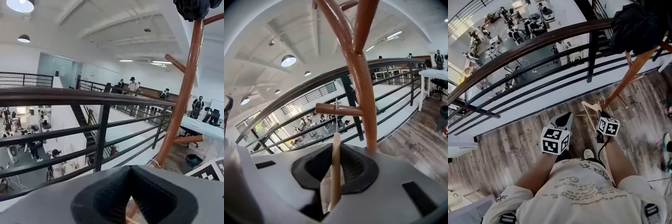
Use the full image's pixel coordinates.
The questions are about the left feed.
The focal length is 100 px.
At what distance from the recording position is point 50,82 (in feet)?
16.896

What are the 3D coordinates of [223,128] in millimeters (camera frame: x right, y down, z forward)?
(5140, 757, 3177)

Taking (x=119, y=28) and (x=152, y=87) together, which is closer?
(x=119, y=28)

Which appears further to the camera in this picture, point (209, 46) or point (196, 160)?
point (209, 46)

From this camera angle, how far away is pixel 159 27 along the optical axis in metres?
2.930

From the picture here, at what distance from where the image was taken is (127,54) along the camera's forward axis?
588.9 cm

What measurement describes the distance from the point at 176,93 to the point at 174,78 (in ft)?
2.886

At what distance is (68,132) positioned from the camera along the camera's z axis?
0.587 m

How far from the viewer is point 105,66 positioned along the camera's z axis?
6.636 meters

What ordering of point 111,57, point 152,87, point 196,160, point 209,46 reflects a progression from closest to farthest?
1. point 196,160
2. point 209,46
3. point 152,87
4. point 111,57

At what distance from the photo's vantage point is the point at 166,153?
0.292m

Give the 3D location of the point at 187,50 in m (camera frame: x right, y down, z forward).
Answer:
(1.514, -1.330, 1.646)

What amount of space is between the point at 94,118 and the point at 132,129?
82.19 inches

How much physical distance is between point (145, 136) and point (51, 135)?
2432 millimetres

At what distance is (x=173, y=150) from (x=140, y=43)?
5140 mm

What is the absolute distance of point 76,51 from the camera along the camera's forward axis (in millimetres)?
5382

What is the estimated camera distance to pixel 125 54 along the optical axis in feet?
19.580
